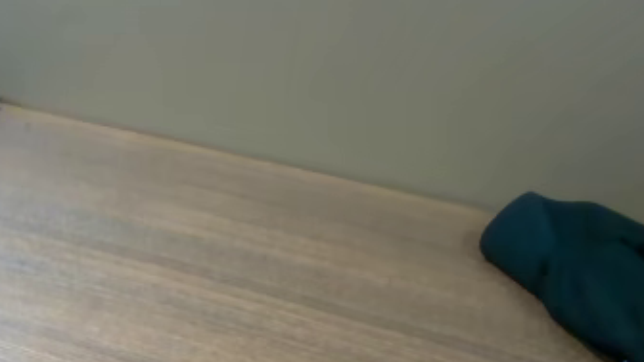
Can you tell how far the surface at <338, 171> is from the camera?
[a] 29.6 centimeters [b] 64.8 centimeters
[b]
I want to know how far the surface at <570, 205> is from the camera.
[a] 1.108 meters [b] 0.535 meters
[b]
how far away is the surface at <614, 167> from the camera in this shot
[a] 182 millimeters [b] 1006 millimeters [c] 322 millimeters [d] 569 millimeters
[d]
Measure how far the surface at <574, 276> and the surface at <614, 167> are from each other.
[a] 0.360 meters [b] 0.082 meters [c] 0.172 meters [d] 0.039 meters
[c]
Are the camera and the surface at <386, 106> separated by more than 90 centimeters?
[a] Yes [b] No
[b]
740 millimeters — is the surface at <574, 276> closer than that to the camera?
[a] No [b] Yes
[b]
